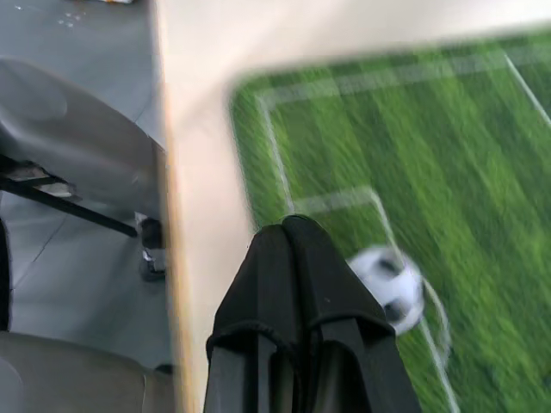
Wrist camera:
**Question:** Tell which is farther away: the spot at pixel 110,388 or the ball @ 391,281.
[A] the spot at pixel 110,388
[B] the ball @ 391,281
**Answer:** A

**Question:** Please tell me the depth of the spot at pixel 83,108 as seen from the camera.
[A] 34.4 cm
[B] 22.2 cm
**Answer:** A

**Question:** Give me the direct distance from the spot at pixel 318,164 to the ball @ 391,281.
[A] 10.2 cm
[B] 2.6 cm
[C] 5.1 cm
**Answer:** C

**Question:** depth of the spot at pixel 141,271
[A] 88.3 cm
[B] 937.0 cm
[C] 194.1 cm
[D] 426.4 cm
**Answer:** A

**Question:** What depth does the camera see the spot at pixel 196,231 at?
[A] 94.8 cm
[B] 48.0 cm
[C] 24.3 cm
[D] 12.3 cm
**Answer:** D

